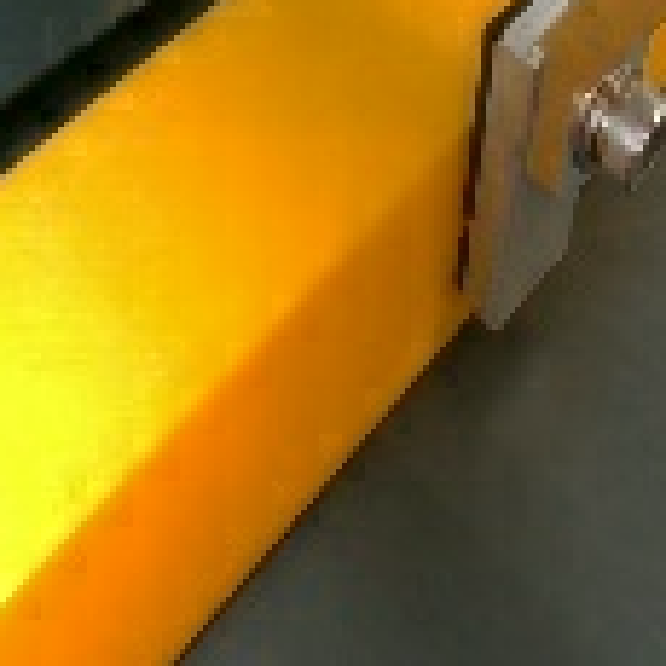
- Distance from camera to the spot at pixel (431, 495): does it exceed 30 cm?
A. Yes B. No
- B.
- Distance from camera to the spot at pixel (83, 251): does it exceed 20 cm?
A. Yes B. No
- B.
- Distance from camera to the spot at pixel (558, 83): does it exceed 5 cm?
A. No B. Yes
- B.
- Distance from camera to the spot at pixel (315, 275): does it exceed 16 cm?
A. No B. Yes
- A.
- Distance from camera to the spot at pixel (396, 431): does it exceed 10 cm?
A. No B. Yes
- B.
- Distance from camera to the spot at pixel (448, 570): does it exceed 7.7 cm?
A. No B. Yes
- B.
